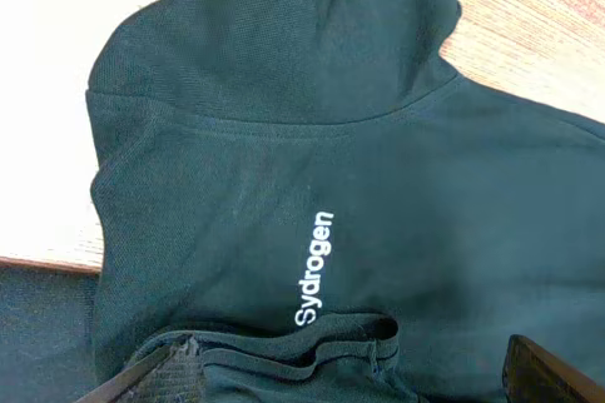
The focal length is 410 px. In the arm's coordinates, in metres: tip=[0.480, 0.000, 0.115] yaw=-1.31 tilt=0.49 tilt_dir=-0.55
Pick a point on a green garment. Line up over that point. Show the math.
Green garment: at (328, 183)
Spot straight below the gripper: (267, 249)
Offset right in the image ≈ 0.033 m
Offset up in the image ≈ 0.033 m
Image right, in the arm's axes = (cos(yaw), sin(yaw)) = (cos(-1.31), sin(-1.31)) = (0.258, -0.966)
Image up, in the arm's axes = (-sin(yaw), cos(yaw)) = (0.966, 0.258)
Move = offset right * image right + offset up * image up = 0.033 * (0.258, -0.966) + 0.033 * (0.966, 0.258) = (0.040, -0.023) m
Goal = tip + move = (0.480, 0.000) + (0.040, -0.023) = (0.520, -0.023) m
Length of the move = sqrt(0.040^2 + (-0.023)^2) = 0.046 m
Lined up before the move (within 0.02 m)? 0.046 >= 0.02, so no
